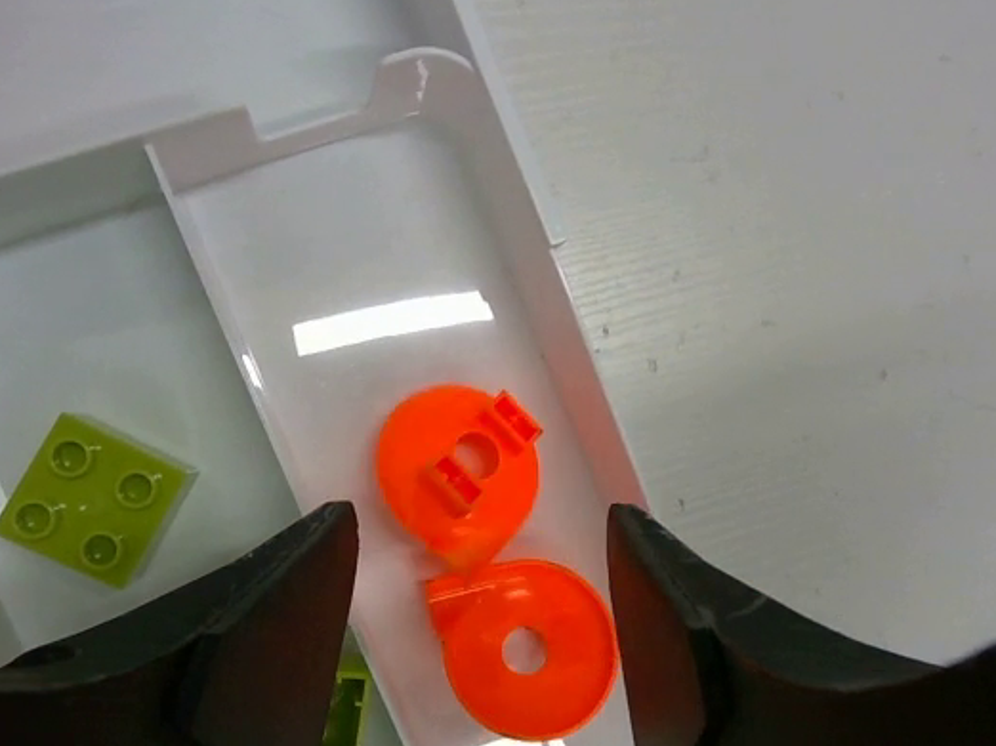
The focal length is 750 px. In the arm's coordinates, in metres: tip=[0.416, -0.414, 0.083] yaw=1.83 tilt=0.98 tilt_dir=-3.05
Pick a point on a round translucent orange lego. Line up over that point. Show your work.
Round translucent orange lego: at (455, 447)
Spot straight below the gripper: (454, 512)
Gap right in the image ≈ 0.000 m
Gap up in the image ≈ 0.017 m
Image right, in the arm's axes = (cos(yaw), sin(yaw)) = (cos(1.83), sin(1.83)) = (-0.256, 0.967)
Image up, in the arm's axes = (-sin(yaw), cos(yaw)) = (-0.967, -0.256)
Move = gap right × image right + gap up × image up = 0.000 × (-0.256, 0.967) + 0.017 × (-0.967, -0.256) = (-0.016, -0.004) m
Target = tip + move = (0.416, -0.414) + (-0.016, -0.004) = (0.400, -0.418) m
Distance to move = √((-0.016)² + (-0.004)²) = 0.016 m
Already lined up (within 0.02 m)? 0.016 < 0.02, so yes
